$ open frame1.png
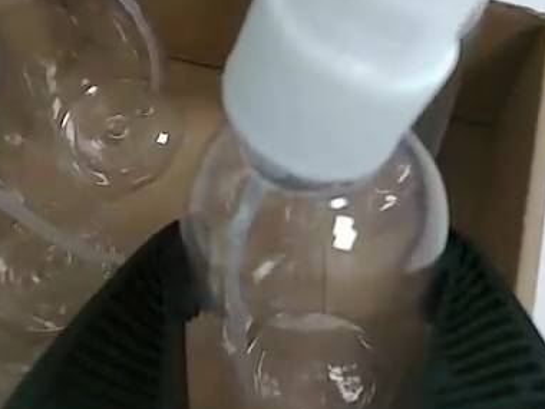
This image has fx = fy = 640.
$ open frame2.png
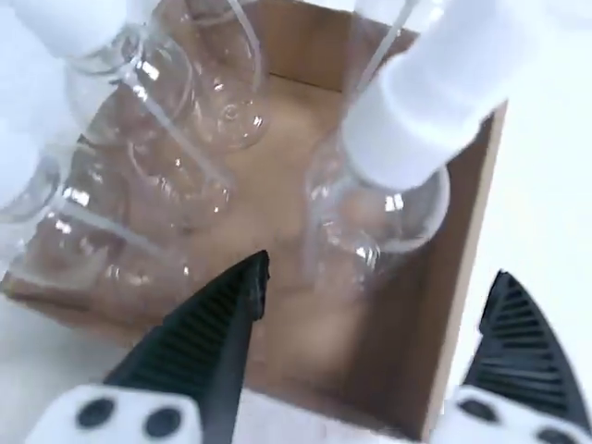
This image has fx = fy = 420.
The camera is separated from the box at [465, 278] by fourteen centimetres.
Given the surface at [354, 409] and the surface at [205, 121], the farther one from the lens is the surface at [205, 121].
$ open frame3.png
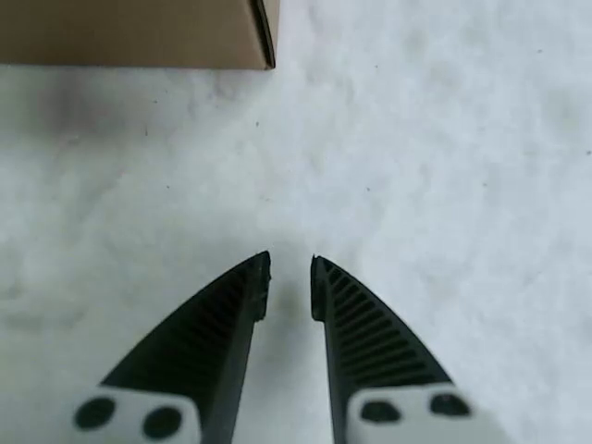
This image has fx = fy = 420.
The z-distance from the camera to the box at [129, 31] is fifteen centimetres.
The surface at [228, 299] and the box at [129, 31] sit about ten centimetres from each other.
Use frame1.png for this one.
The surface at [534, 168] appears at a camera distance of fourteen centimetres.
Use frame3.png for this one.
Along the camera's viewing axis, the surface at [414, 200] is seventeen centimetres out.
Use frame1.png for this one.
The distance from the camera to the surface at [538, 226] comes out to fourteen centimetres.
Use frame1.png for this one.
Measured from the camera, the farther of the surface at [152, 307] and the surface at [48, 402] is the surface at [152, 307].
